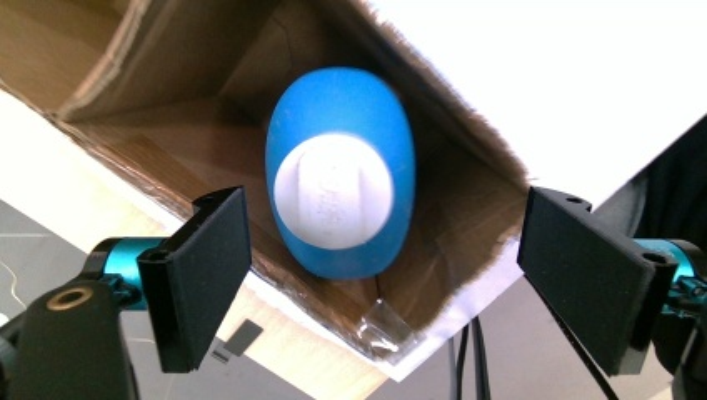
**Range to the surface at (476, 237)? [centimetres] Tell me briefly.**
It's roughly 15.6 cm from the lens.

**What's the straight distance from the surface at (50, 119) over to the surface at (476, 237)? [centimetres] Tell me briefly.**
About 16.4 cm, straight-line.

**Compare the surface at (230, 82) with the surface at (366, 304): which one is closer to the camera? Tell me briefly.**
Going with the surface at (366, 304).

**How far from the surface at (230, 82) is the surface at (366, 304)? [centimetres] Tell me briefly.**
Straight line: 18.8 cm.

**For this image, determine the depth of the surface at (150, 229). [centimetres] Tell me briefly.**
The camera is 32.9 cm from the surface at (150, 229).

